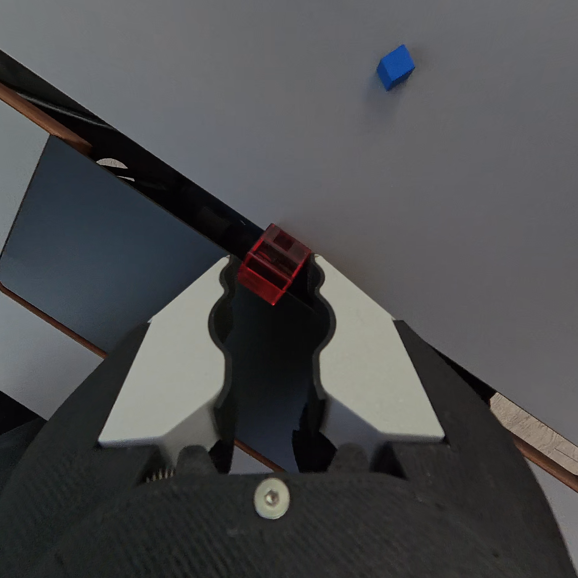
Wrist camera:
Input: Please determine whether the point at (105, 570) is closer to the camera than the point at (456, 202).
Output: Yep.
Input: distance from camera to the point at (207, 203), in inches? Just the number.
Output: 6.2
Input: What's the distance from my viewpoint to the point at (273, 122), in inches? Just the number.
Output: 5.6
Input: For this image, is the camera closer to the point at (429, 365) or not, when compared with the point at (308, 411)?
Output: Yep.
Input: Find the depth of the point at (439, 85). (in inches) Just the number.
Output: 5.3
